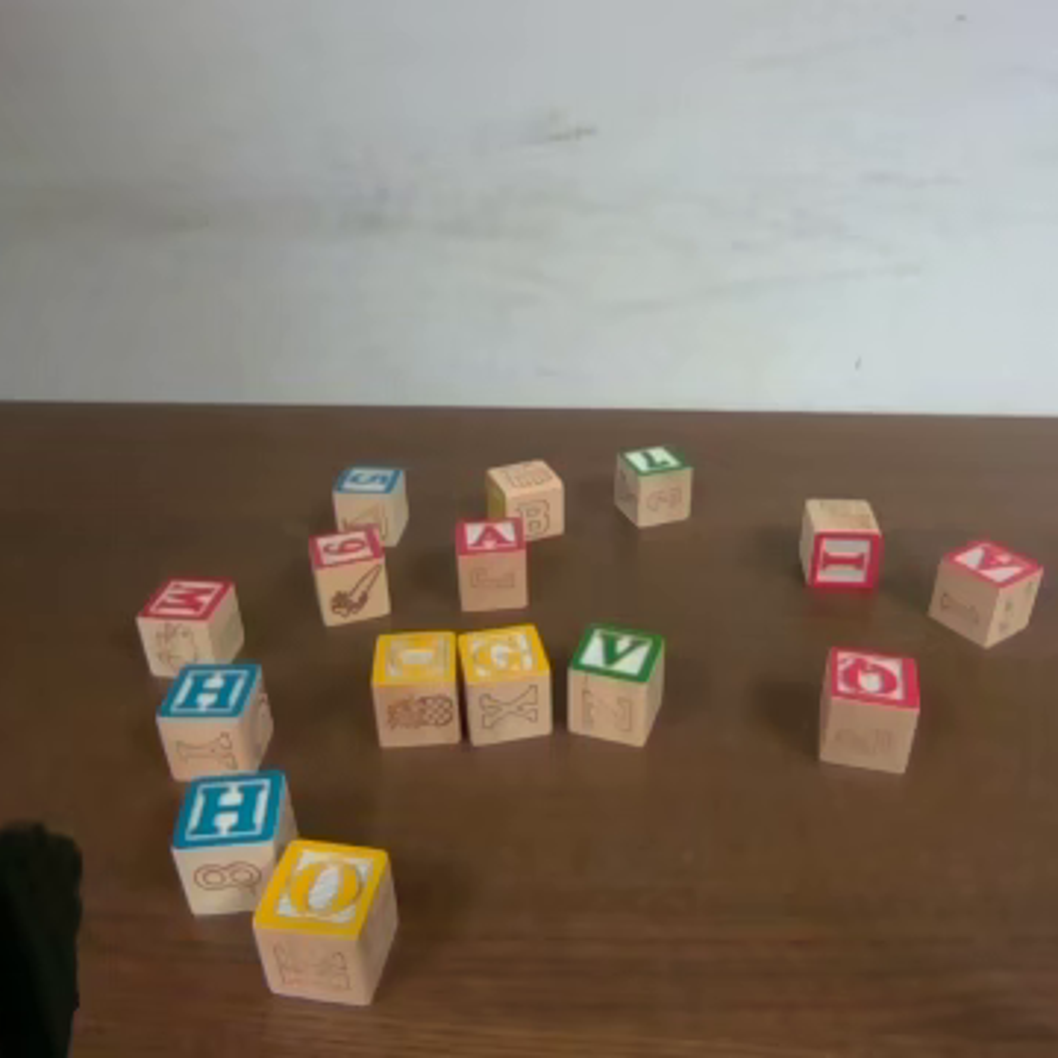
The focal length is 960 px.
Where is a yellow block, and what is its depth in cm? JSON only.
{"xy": [324, 883], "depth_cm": 26.5}
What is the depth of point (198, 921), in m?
0.29
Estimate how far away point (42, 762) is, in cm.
35.6
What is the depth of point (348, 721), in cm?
37.1
